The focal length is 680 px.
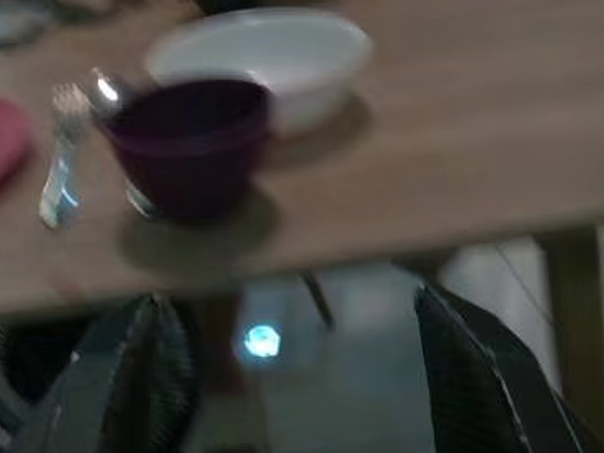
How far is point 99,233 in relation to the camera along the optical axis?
39.6cm

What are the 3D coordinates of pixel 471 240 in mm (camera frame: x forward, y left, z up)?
(373, -90, -8)

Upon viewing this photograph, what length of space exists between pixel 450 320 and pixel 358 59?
39.1cm

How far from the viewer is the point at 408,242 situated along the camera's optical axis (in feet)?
1.211

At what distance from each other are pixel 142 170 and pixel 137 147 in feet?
0.052

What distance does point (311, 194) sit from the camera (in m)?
0.412

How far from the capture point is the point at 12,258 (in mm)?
384

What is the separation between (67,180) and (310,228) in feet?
0.596

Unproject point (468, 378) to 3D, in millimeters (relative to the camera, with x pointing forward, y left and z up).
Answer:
(87, -21, -19)

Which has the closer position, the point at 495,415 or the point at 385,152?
the point at 495,415

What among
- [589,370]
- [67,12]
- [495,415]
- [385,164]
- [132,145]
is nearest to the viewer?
[495,415]

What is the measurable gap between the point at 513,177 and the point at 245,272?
169mm

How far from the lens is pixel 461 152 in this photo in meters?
0.436

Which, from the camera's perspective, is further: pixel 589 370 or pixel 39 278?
pixel 589 370

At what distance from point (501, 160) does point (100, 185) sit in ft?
0.840

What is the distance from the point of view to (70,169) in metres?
0.464

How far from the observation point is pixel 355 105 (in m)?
0.500

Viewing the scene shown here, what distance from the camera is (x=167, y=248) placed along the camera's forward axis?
0.379m

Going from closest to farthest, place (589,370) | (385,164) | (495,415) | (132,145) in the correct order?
(495,415), (132,145), (385,164), (589,370)

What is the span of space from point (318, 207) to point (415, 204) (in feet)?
0.181

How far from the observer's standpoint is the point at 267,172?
436 mm

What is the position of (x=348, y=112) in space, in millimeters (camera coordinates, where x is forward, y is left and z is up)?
(492, -33, 82)

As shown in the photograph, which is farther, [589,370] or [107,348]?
[589,370]
